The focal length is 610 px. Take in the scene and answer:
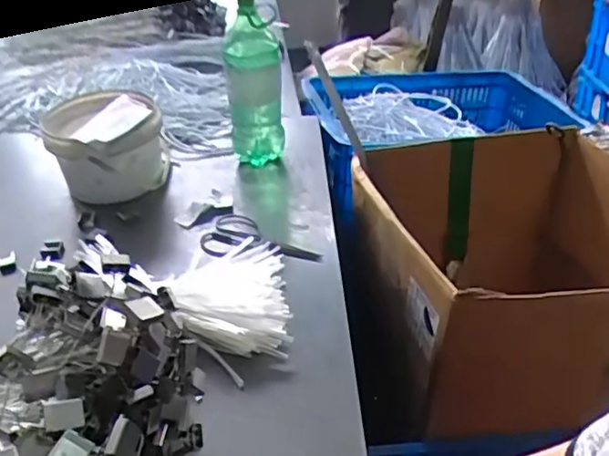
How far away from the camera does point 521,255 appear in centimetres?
123.2

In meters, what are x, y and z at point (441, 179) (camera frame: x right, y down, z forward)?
(0.253, -0.090, 1.125)

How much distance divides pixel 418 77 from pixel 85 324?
0.859m

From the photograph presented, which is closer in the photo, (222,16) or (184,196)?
(184,196)

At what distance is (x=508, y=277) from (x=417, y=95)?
0.429m

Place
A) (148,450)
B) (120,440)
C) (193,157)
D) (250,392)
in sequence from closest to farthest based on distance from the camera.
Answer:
(120,440) → (148,450) → (250,392) → (193,157)

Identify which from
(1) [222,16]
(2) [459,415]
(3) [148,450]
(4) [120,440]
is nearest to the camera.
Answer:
(4) [120,440]

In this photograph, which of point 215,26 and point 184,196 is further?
point 215,26

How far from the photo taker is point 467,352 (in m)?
0.901

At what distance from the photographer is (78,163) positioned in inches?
36.57

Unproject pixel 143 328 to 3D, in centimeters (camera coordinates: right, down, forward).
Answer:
(-14.5, 9.1, 54.9)

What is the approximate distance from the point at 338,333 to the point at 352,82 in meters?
0.609

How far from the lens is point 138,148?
36.42 inches

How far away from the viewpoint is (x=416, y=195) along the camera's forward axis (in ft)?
3.794

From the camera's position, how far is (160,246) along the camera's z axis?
965mm

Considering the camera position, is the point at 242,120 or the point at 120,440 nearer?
the point at 120,440

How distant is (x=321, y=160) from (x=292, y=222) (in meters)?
0.184

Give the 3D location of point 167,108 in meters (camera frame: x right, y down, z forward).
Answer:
(-0.255, -0.223, 1.131)

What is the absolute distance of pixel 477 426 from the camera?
38.66 inches

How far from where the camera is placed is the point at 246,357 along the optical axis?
0.772 m

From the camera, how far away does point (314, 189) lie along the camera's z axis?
41.09 inches

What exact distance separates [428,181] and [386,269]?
0.758ft

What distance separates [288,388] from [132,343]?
0.250 meters
